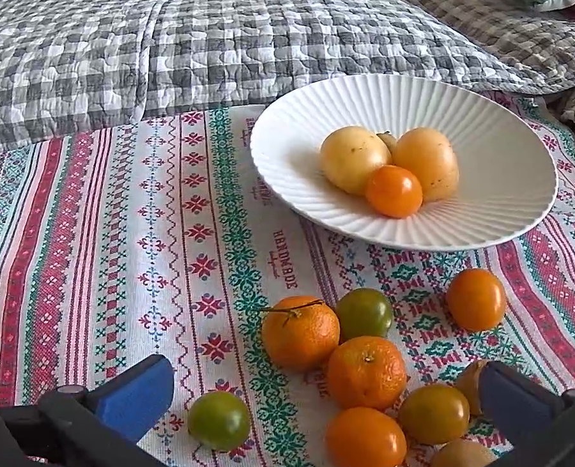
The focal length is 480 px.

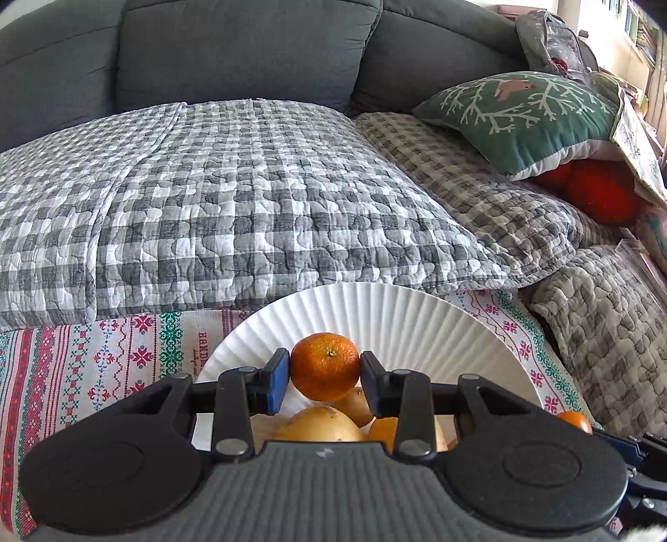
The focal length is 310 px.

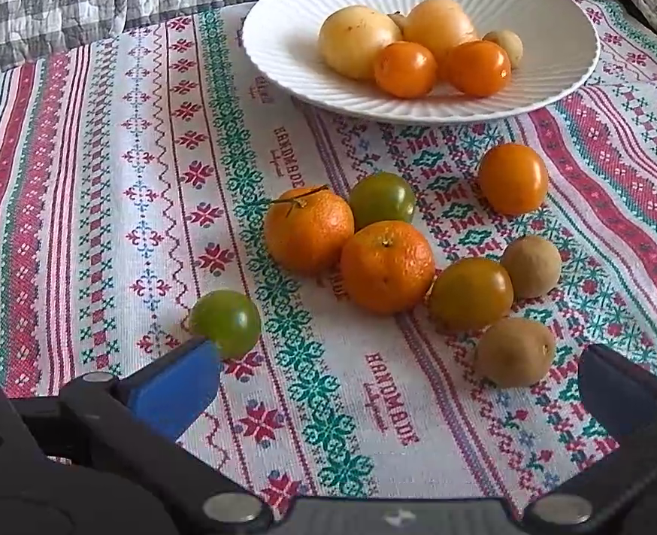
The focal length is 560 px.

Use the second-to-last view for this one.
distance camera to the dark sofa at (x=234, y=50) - 48.2 centimetres
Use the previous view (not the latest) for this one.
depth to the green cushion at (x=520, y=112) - 31.3 centimetres
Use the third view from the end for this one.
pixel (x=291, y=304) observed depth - 23.4 centimetres
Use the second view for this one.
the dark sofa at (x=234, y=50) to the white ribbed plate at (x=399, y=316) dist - 61.9 centimetres
